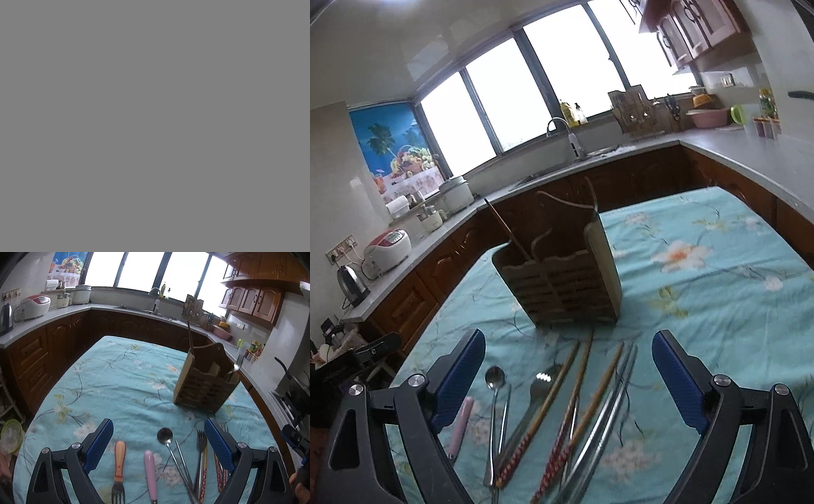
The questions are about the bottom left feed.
A straight line from the steel fork located at <200, 449> to the wooden utensil holder located at <205, 386> would be 136 millimeters long.
Measured from the camera, the wooden utensil holder located at <205, 386> is 270 millimeters away.
In this image, the depth of the orange-handled fork located at <119, 465> is roughly 147 millimeters.
